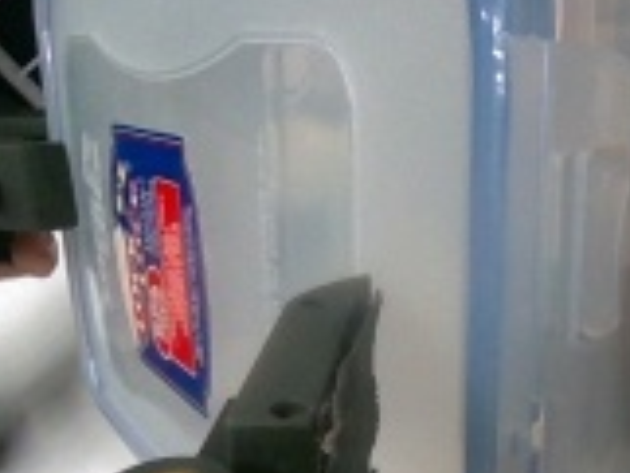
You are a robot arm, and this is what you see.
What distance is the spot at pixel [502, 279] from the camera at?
7.8 cm
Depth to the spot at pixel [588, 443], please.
8.6 cm
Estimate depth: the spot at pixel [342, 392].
7.9 cm
